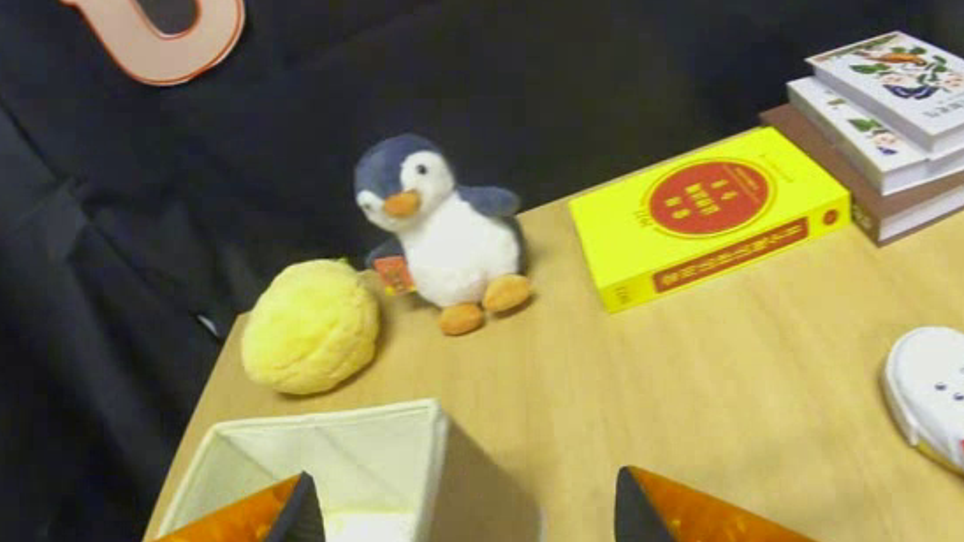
is the penguin toy located at (442, 234) thinner than 6 centimetres across
Write 1 for yes and 0 for no. 0
Looking at this photo, what's the depth of the yellow plush ball located at (314, 326), in cm? Leave out the unit. 56.1
